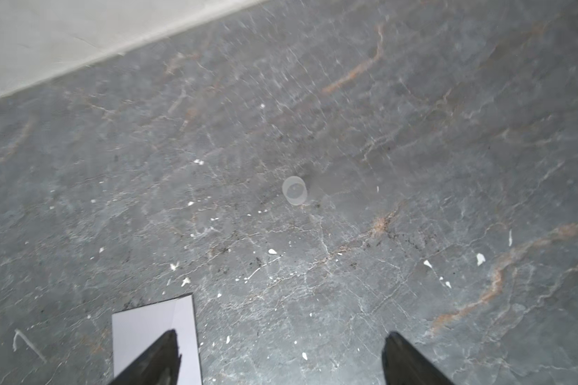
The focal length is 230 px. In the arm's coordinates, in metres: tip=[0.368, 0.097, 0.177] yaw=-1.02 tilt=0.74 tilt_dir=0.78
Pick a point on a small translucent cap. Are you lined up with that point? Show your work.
Small translucent cap: pixel (294, 190)
Where the gripper would land, going straight down: (311, 297)
Offset right in the picture ~ -0.015 m
Offset up in the picture ~ 0.109 m
Picture right, in the arm's axes = (cos(yaw), sin(yaw)) = (cos(-1.02), sin(-1.02)) = (0.523, -0.852)
Picture up, in the arm's axes = (-sin(yaw), cos(yaw)) = (0.852, 0.523)
Move = offset right * picture right + offset up * picture up = -0.015 * (0.523, -0.852) + 0.109 * (0.852, 0.523) = (0.085, 0.070) m
Goal = tip + move = (0.368, 0.097) + (0.085, 0.070) = (0.453, 0.167) m
Distance to move = sqrt(0.085**2 + 0.070**2) = 0.110 m
Lined up (within 0.02 m)? 0.110 >= 0.02, so no
